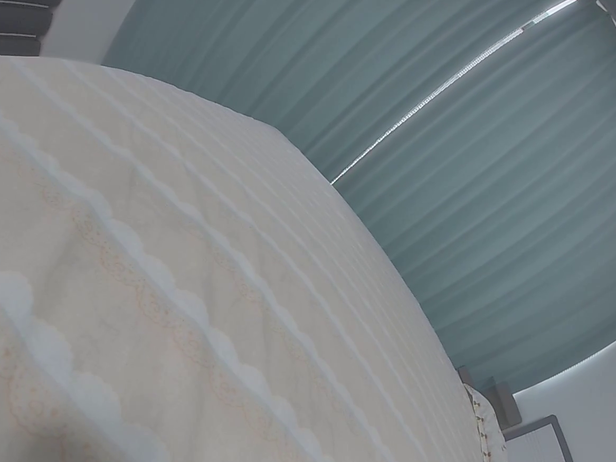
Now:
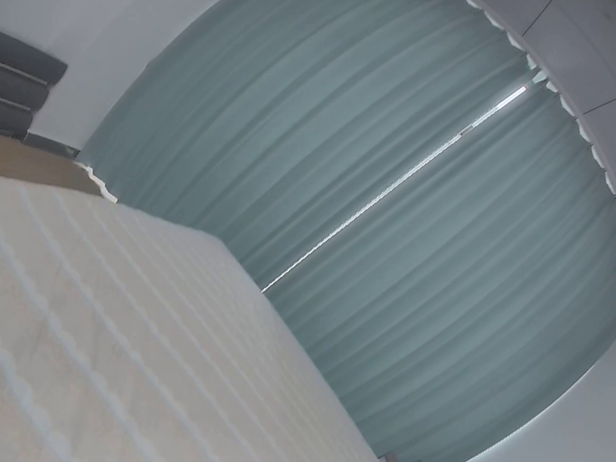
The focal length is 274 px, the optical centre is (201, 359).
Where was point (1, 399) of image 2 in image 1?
[97, 246]
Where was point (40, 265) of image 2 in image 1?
[109, 121]
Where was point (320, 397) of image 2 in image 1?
[405, 298]
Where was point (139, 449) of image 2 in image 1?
[280, 321]
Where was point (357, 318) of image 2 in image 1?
[432, 217]
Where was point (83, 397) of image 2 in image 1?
[204, 252]
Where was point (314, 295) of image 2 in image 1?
[385, 191]
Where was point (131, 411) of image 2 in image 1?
[260, 275]
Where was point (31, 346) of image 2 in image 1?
[124, 190]
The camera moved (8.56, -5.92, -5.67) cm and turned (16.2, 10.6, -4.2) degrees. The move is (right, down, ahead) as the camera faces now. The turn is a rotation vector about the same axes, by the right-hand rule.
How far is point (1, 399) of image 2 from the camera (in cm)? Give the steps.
In image 1: (97, 246)
Lens distortion: too large to triangulate
Depth by eye ≈ 19.3 cm
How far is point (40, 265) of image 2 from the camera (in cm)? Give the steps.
In image 1: (109, 121)
Lens distortion: too large to triangulate
Depth by eye ≈ 30.8 cm
